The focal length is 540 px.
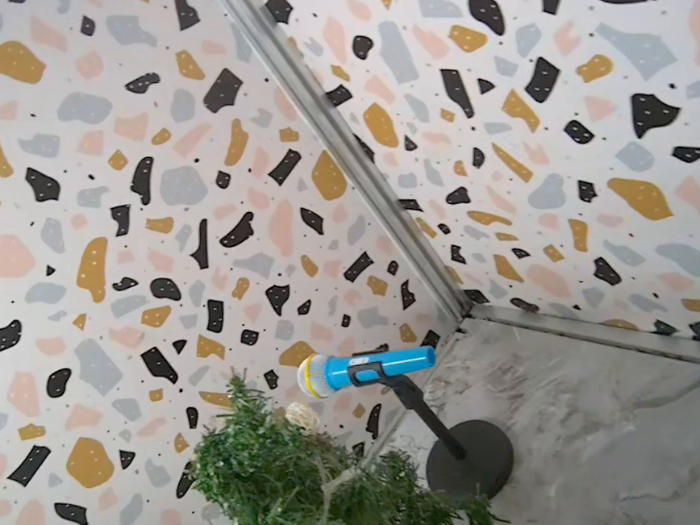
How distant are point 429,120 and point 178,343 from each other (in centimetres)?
41.9

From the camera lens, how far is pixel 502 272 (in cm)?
81.4

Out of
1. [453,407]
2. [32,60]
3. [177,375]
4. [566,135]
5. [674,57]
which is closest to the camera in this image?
[674,57]

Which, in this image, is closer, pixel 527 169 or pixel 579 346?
pixel 527 169

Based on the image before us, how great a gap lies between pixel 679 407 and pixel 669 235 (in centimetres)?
16.8

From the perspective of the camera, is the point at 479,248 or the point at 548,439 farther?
the point at 479,248

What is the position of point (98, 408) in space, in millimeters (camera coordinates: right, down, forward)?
(-331, 179, 668)

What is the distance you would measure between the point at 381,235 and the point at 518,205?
0.246 m

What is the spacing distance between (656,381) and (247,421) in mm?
492

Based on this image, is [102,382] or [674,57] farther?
[102,382]

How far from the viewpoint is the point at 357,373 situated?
0.608 m

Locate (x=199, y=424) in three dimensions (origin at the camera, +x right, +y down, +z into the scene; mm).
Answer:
(-217, 217, 738)

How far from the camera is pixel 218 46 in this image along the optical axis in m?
0.727

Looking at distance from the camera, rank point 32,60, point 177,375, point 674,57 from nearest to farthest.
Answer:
point 674,57, point 32,60, point 177,375

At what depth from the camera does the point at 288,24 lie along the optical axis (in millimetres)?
720

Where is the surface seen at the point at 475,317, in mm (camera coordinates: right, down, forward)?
(201, 89, 910)

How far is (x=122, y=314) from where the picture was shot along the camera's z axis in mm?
683

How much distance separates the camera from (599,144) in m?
0.555

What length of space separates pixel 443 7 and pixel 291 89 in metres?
0.269

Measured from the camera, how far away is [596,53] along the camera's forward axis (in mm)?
496

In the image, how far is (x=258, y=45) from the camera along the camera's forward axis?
73.9cm

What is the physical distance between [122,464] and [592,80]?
26.57 inches

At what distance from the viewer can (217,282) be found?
0.746 meters
